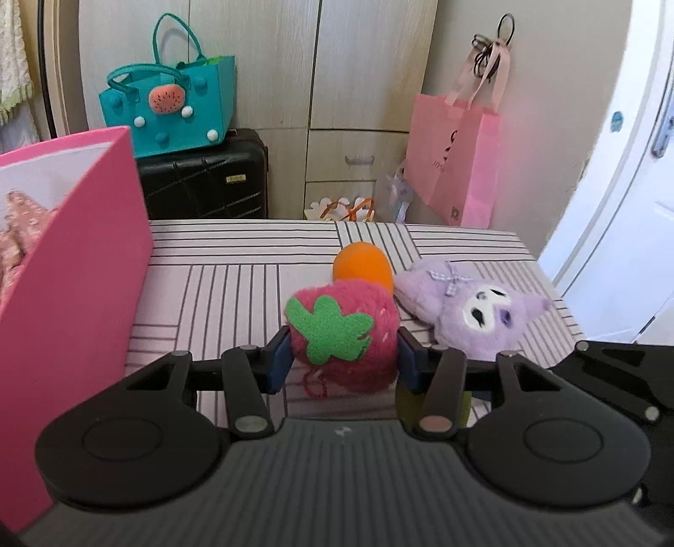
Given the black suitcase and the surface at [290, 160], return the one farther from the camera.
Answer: The surface at [290, 160].
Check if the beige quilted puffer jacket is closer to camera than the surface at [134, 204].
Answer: No beige quilted puffer jacket in view.
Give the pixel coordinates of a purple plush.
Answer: [476, 312]
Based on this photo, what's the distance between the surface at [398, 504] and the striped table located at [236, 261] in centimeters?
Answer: 23.0 centimetres.
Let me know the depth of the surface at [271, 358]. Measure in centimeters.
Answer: 11.1 centimetres.
